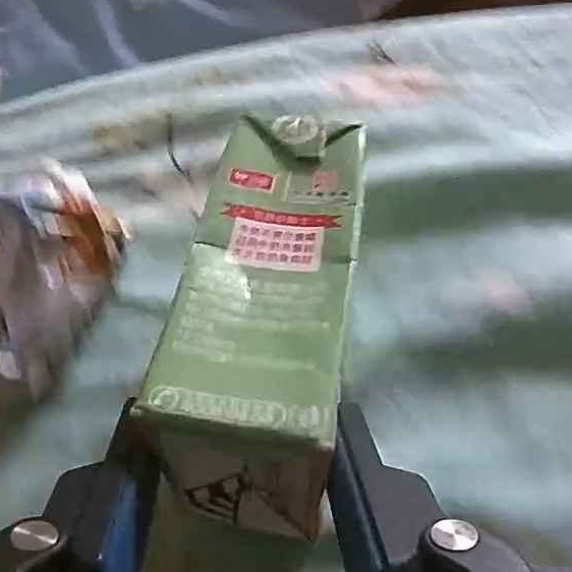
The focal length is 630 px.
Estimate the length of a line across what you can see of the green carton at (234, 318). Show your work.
True size ≈ 3.1 cm
Edge pixels: (170, 310), (345, 332)
Apparent size = √((345 − 170)² + (332 − 310)²) = 176 px
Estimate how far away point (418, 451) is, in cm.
13.0
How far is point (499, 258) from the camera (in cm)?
15.7
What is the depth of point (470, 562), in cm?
7.2
